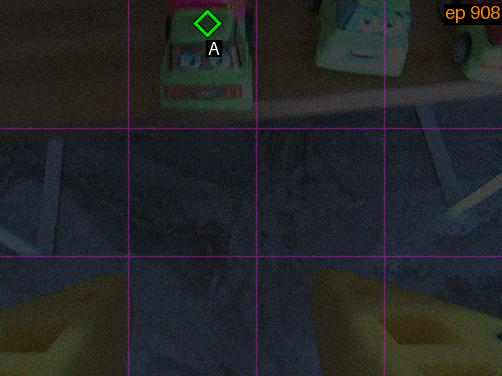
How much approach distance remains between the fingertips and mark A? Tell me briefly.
Mark A lies ahead of the gripper tips, along the gripper axis, by 5.7 cm.

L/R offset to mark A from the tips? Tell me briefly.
Measured left/right from the fingertips, mark A sits 0.4 cm left.

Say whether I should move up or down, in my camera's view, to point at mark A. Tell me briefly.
In the wrist camera frame, the gripper points at mark A by going up.

